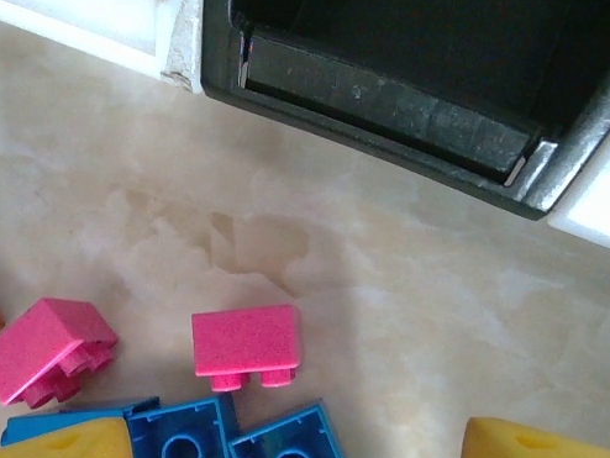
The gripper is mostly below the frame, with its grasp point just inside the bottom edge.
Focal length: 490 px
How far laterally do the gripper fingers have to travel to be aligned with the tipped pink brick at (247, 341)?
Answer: Left by 0.015 meters
